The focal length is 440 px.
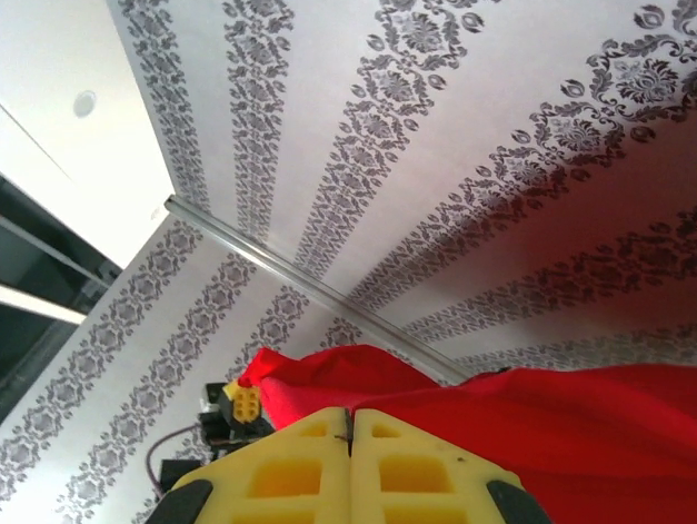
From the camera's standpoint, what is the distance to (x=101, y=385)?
0.823 metres

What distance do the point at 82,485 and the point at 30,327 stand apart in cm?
346.3

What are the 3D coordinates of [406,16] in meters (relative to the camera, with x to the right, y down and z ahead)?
(0.040, -0.170, 0.302)

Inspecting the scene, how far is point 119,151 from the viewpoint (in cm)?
238.3

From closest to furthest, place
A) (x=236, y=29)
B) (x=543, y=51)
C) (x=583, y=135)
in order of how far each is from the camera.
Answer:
1. (x=543, y=51)
2. (x=583, y=135)
3. (x=236, y=29)

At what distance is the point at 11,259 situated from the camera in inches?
133.40

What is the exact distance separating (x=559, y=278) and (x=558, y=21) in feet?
0.982

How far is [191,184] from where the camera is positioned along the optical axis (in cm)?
82.1

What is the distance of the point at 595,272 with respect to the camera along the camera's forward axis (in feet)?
1.439

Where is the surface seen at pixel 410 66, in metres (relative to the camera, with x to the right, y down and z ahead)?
(0.048, -0.151, 0.337)

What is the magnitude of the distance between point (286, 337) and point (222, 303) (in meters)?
0.151

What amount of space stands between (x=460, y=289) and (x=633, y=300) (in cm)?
23.1

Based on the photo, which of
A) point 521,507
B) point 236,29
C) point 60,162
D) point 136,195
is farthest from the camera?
point 136,195

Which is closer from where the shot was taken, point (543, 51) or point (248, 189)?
point (543, 51)

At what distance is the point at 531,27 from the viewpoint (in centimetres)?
26.5

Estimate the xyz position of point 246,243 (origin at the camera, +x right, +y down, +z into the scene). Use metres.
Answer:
(-0.218, -0.040, 0.934)

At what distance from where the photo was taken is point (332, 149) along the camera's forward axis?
0.493 metres

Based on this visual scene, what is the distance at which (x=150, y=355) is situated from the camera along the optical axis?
0.857 meters

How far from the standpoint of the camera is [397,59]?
0.338 metres

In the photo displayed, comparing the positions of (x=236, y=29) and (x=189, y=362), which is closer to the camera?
(x=236, y=29)

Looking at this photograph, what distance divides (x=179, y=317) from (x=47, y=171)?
164.9 cm

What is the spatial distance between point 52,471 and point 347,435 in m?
0.939

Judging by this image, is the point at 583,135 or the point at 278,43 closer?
the point at 583,135
